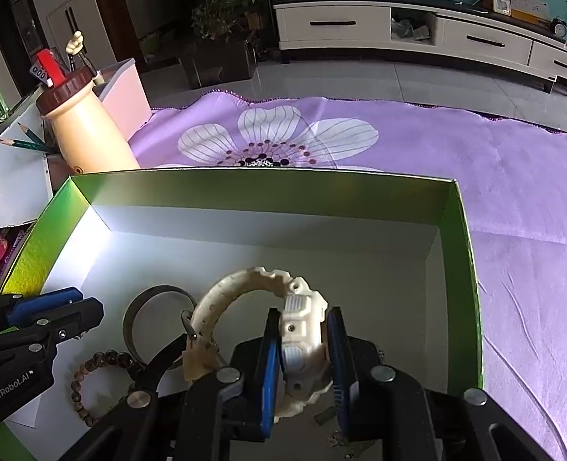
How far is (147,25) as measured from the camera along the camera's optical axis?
227.1 cm

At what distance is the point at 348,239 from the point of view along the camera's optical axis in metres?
0.185

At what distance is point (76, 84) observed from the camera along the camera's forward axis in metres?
0.200

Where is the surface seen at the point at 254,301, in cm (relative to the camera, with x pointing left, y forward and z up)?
(1.9, 18.9, -4.5)

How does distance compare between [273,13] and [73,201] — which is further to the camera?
[273,13]

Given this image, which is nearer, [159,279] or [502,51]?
[159,279]

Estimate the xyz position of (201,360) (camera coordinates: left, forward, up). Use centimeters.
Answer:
(3.4, 11.3, -5.3)

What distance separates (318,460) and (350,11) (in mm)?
1682

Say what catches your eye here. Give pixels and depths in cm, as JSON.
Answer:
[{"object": "purple flowered cloth", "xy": [556, 264], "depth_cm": 16.2}, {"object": "cream watch", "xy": [301, 313], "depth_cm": 10.1}, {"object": "box", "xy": [463, 235], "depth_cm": 11.4}]

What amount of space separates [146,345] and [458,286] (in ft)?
0.621

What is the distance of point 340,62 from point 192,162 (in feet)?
5.057

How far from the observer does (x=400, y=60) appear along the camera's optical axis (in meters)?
1.399

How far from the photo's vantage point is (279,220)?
7.39 inches

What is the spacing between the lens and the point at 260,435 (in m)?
0.061

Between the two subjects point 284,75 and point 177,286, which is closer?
point 177,286

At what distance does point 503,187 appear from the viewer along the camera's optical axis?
0.219 metres

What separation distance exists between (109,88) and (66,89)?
124mm

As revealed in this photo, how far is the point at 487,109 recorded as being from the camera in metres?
1.079
